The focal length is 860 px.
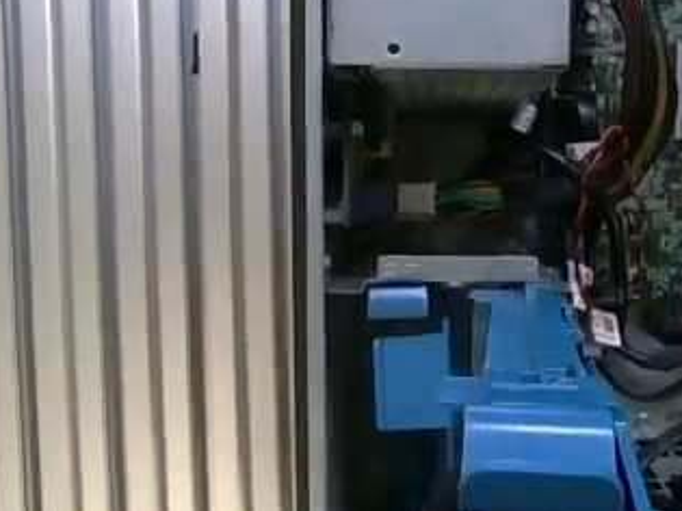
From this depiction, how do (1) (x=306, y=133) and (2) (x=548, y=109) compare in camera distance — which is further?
(2) (x=548, y=109)

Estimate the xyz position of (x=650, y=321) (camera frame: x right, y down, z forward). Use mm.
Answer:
(136, 29, 365)

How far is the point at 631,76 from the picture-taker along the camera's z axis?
0.968 ft

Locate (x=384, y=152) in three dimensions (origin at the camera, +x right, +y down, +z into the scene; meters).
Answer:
(0.014, -0.032, 0.265)

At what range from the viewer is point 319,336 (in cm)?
22.5

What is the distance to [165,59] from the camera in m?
0.389

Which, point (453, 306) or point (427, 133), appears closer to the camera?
point (453, 306)

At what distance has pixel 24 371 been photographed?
1.333 ft

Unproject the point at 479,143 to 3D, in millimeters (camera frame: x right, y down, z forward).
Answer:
(59, -47, 358)

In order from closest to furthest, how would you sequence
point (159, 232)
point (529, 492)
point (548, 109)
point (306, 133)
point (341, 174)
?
point (529, 492) → point (306, 133) → point (341, 174) → point (548, 109) → point (159, 232)

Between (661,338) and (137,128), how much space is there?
0.249m

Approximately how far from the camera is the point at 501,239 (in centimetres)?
31.0

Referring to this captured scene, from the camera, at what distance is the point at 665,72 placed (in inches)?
11.33

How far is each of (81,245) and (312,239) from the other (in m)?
0.204

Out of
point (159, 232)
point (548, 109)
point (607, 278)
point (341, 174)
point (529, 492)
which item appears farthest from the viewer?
point (159, 232)

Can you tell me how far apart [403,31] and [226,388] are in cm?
22.3

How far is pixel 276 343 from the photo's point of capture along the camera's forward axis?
392mm

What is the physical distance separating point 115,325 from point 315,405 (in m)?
0.197

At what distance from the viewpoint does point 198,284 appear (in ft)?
1.294

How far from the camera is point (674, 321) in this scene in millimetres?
360

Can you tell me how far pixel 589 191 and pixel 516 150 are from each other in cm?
4.1

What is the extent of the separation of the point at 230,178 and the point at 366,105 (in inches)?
5.77

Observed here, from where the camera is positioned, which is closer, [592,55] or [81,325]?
[592,55]
